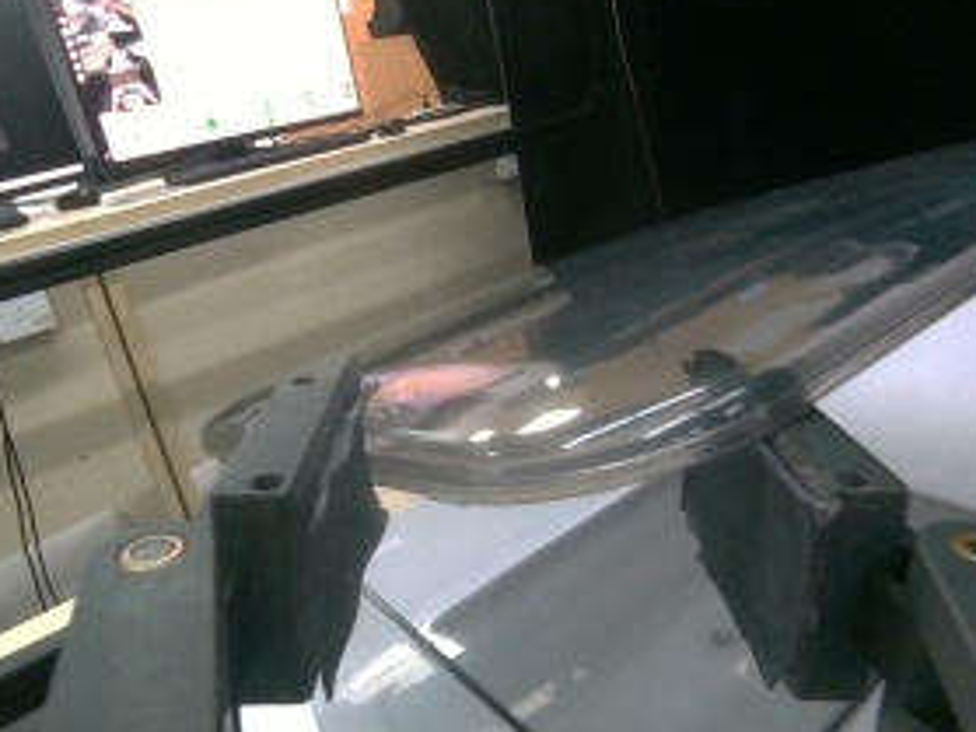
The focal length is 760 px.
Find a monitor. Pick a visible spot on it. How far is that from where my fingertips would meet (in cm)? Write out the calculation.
Where the fingertips would meet: at (517, 422), depth ≈ 11.4 cm
Monitor: at (208, 61), depth ≈ 157.1 cm
Forward = object depth - fingertip depth = 157.1 - 11.4 = 145.7 cm
Right of the fingertips ≈ -51.8 cm
Down from the fingertips ≈ -65.3 cm
Straight-line distance = √(forward² + right² + down²) = √(145.7² + (-51.8)² + (-65.3)²) = 167.9 cm
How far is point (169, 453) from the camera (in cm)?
140.6
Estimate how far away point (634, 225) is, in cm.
144.1
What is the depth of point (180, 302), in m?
1.364
